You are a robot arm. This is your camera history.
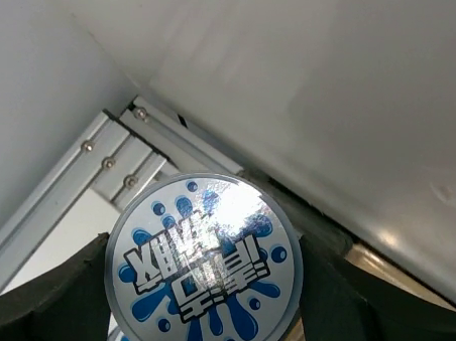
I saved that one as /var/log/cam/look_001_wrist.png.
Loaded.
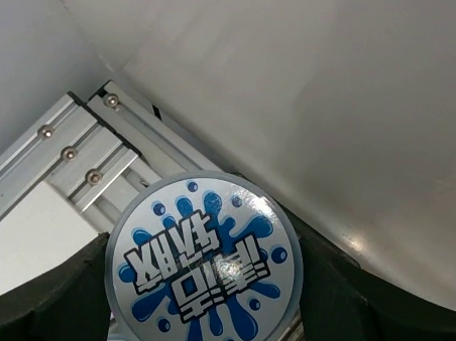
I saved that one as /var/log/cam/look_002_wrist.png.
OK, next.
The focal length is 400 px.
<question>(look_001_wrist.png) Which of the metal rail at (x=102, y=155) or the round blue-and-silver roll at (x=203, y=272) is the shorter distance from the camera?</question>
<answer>the round blue-and-silver roll</answer>
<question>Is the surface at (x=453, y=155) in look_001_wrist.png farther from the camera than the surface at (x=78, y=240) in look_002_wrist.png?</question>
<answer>no</answer>
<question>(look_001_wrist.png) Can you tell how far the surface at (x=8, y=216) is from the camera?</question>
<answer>364 millimetres</answer>
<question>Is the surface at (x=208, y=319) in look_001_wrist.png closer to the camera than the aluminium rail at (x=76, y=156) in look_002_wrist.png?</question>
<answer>yes</answer>
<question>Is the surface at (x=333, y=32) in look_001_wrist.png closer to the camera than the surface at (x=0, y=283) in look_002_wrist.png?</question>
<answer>yes</answer>
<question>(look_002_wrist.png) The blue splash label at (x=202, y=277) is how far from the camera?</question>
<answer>116 millimetres</answer>
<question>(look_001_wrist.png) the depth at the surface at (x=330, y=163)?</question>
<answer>221 millimetres</answer>
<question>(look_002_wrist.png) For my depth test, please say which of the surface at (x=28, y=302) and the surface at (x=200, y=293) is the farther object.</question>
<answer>the surface at (x=200, y=293)</answer>
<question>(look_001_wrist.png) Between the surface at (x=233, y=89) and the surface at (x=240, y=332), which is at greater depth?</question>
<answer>the surface at (x=233, y=89)</answer>
